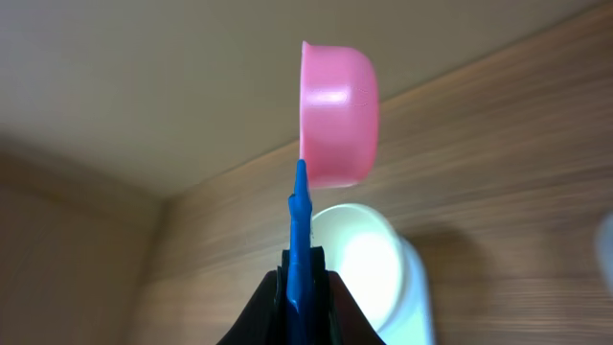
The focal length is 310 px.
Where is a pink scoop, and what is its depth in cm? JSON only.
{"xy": [339, 95], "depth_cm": 12.6}
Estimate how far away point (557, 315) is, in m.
0.304
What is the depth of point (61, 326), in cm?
75.7
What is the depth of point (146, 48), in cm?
51.8
